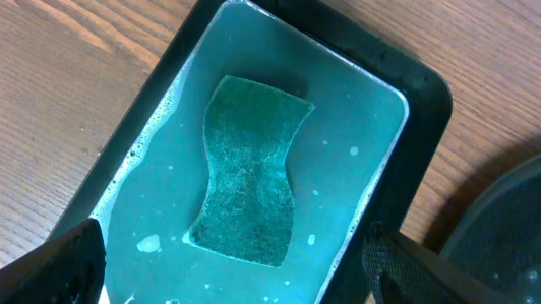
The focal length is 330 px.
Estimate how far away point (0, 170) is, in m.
0.224
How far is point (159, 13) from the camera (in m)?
0.250
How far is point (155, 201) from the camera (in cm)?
22.9
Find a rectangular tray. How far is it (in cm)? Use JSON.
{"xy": [415, 106], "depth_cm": 25.2}
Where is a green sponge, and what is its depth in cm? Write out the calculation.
Location: (252, 172)
Endpoints: (234, 258), (264, 84)
Size in pixels = sqrt((264 - 234)^2 + (258 - 84)^2) = 177 px
Actual size ≈ 11.2 cm
Depth = focal length * actual size / size in pixels = 330 * 11.2 / 177 = 20.9 cm
